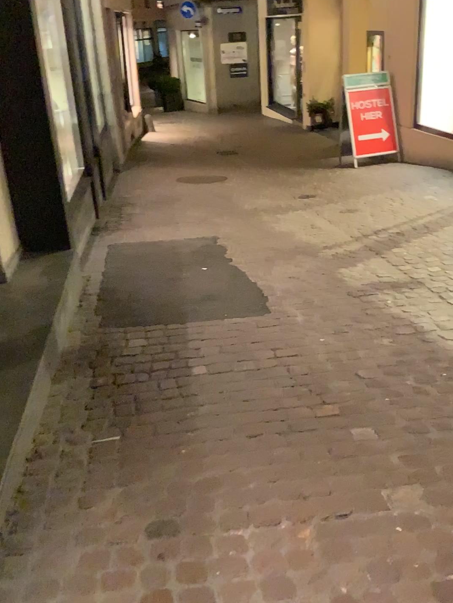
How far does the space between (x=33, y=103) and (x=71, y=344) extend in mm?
1733

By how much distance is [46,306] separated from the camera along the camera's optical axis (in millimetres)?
3645

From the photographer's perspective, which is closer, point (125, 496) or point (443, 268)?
point (125, 496)

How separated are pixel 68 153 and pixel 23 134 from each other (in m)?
0.71

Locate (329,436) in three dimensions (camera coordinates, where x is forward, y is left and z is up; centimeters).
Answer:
(255, -39, -51)

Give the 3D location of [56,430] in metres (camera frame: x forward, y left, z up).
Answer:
(2.71, 0.68, -0.51)

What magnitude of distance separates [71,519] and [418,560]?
1.05 m

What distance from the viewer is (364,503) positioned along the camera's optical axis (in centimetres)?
214

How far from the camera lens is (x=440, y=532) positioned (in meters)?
1.99

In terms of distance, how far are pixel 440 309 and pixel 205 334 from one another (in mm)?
1335

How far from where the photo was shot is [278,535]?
201 centimetres

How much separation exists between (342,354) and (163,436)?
42.5 inches

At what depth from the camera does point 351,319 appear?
3718 millimetres

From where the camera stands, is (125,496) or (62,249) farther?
(62,249)

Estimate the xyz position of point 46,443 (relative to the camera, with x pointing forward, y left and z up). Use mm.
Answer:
(2607, 690, -543)

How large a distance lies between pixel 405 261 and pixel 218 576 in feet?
10.8

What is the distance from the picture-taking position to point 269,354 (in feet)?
10.9

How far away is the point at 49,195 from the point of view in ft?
14.5

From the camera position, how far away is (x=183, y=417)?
2.76 m

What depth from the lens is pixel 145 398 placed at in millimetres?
2946
